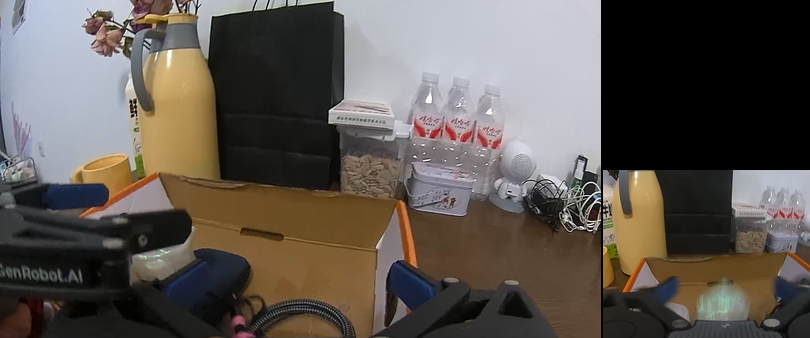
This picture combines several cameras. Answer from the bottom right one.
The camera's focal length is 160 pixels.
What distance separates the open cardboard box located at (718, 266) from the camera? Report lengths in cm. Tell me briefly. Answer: The depth is 33.2 cm.
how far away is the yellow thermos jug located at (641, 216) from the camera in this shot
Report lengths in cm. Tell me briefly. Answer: I'd say 31.7 cm.
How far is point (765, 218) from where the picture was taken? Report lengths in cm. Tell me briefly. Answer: About 43.0 cm.
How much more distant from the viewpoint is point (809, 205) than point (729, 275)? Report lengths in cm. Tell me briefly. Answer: Roughly 21.2 cm farther from the camera.
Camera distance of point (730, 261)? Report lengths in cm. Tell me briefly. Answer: The depth is 32.9 cm.
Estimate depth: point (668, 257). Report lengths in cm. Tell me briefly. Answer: Estimated at 48.3 cm.
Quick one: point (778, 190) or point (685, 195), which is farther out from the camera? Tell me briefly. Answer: Point (778, 190) sits farther back.
